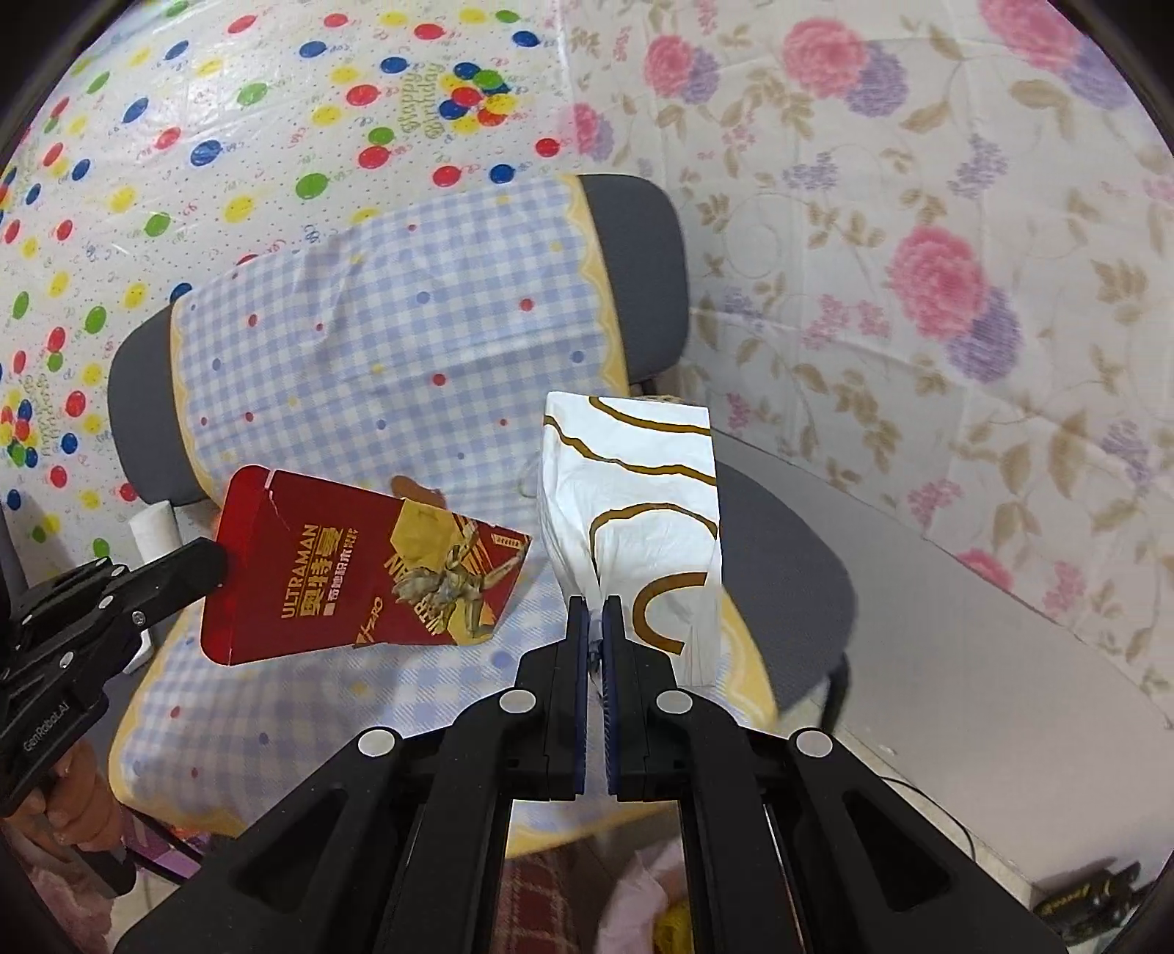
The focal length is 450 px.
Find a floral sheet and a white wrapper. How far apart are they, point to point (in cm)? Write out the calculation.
Floral sheet: at (923, 200), depth ~ 26.5 cm
White wrapper: at (629, 488), depth ~ 15.6 cm
Offset in the image plane ~ 40.6 cm
Depth offset = 26.5 - 15.6 = 10.9 cm
Distance = sqrt(offset in the image plane**2 + depth offset**2) = sqrt(40.6**2 + 10.9**2) = 42.0 cm
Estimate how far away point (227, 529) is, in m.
0.117
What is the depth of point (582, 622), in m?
0.109
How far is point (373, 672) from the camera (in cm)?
28.1
